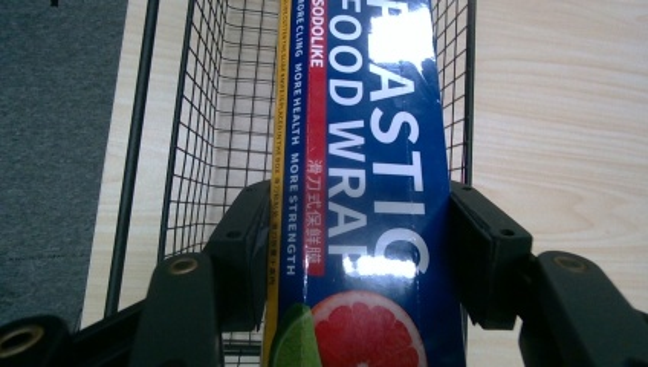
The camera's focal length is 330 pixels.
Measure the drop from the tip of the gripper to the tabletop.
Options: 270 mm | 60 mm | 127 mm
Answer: 127 mm
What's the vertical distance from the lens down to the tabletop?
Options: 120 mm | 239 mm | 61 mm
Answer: 239 mm
